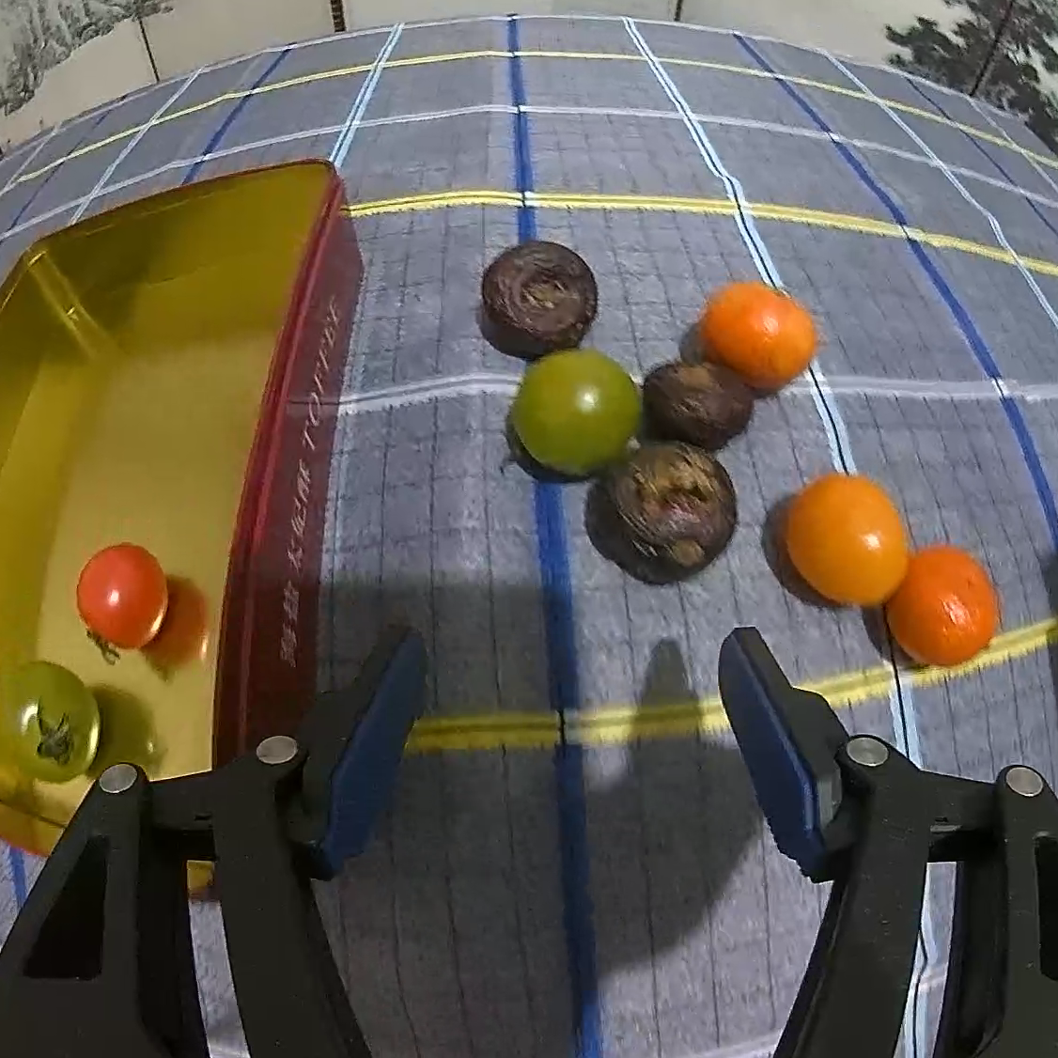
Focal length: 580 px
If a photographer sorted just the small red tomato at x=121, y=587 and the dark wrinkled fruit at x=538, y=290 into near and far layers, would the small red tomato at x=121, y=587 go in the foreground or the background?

The foreground

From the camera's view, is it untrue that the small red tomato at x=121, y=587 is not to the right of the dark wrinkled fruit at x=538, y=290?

No

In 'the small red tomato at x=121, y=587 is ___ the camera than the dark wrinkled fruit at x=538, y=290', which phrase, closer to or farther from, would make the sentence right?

Closer to

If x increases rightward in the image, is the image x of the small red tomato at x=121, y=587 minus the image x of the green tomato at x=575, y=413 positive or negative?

Negative

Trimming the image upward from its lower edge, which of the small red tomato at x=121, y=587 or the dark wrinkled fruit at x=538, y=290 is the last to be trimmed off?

The dark wrinkled fruit

